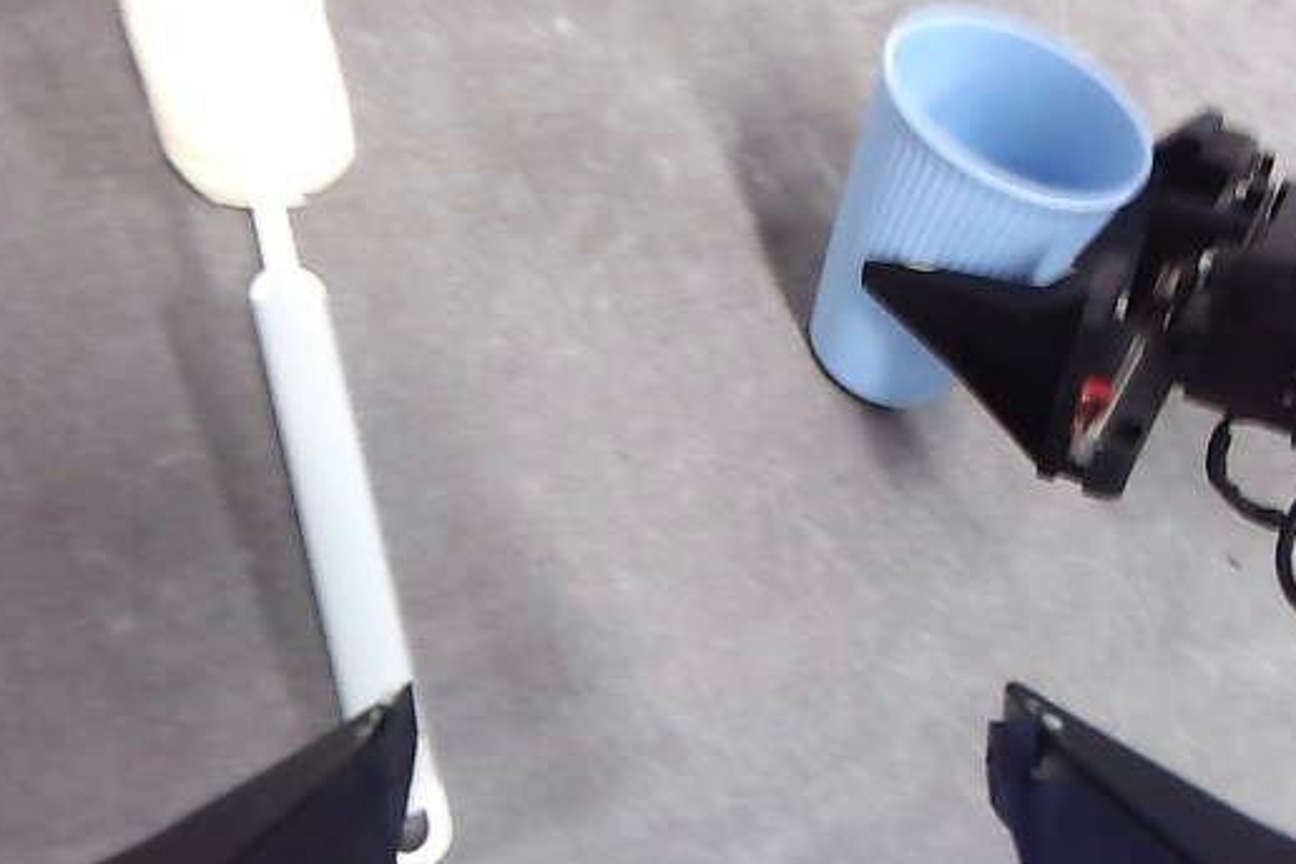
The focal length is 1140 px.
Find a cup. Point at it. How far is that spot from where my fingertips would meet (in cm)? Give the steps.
Where the fingertips would meet: pixel (706, 726), depth ≈ 13.3 cm
Cup: pixel (1003, 149), depth ≈ 37.8 cm
Ahead = object depth - fingertip depth = 37.8 - 13.3 = 24.5 cm
Right of the fingertips ≈ 9.8 cm
Down from the fingertips ≈ -14.2 cm
Distance = sqrt(ahead^2 + right^2 + down^2) = sqrt(24.5^2 + 9.8^2 + (-14.2)^2) = 30.0 cm
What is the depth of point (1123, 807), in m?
0.099
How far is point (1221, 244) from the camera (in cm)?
32.2
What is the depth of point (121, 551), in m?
0.299
